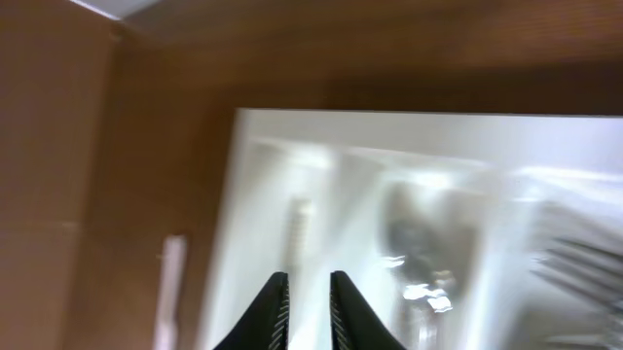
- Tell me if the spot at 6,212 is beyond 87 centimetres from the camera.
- No.
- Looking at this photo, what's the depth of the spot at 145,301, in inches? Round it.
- 17 inches.
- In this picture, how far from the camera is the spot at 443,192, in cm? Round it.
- 19 centimetres.
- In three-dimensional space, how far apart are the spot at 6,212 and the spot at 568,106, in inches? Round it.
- 30 inches.
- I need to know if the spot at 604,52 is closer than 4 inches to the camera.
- No.
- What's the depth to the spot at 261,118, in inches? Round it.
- 9 inches.
